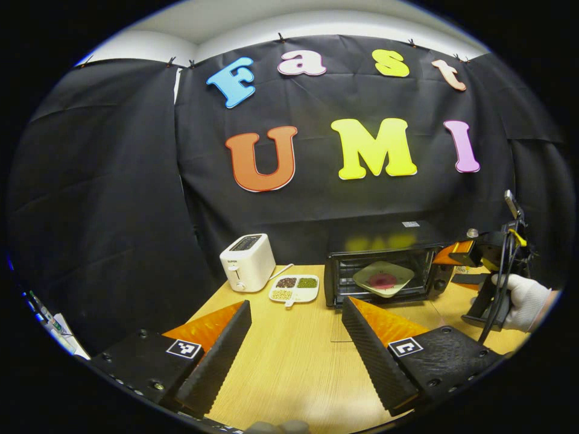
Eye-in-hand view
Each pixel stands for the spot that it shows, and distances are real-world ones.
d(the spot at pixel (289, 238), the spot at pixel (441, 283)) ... 58 centimetres
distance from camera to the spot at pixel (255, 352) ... 32 centimetres
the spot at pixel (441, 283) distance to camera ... 33 centimetres
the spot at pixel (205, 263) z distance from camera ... 82 centimetres
